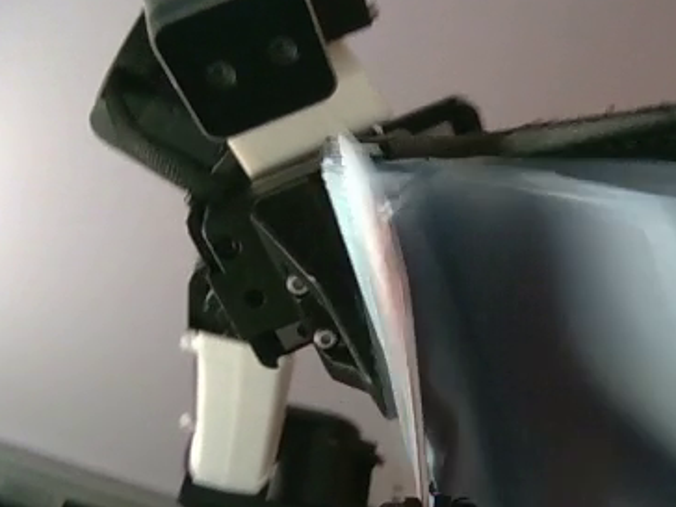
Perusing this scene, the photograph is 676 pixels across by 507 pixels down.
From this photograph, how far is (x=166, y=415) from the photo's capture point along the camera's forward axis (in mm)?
886

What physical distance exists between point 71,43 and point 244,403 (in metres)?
0.481

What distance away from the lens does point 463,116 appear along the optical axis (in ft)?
0.775

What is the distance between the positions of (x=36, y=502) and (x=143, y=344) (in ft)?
1.014

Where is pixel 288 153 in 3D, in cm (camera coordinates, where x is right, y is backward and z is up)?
(-1.5, -23.7, 3.2)

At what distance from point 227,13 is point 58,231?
0.671 meters

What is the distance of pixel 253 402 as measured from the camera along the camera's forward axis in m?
0.439

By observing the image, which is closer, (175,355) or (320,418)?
(320,418)

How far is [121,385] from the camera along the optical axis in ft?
2.848

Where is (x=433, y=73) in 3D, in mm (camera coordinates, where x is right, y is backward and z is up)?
(106, -805, 198)

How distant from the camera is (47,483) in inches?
34.28

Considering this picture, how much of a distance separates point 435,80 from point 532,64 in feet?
0.373

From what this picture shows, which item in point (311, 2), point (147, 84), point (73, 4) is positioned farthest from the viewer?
point (73, 4)

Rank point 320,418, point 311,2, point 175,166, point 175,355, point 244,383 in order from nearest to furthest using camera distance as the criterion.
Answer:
1. point 311,2
2. point 175,166
3. point 244,383
4. point 320,418
5. point 175,355

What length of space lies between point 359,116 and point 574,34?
662 millimetres

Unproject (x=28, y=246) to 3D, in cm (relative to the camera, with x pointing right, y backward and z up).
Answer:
(-32.4, -81.0, 0.7)

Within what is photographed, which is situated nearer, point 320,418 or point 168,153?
point 168,153

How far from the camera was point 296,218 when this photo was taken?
0.209 metres

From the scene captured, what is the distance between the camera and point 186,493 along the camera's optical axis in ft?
1.653

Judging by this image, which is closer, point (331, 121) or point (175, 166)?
point (331, 121)

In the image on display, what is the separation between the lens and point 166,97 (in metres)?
0.289

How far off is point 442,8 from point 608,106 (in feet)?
0.753

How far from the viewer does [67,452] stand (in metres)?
0.886
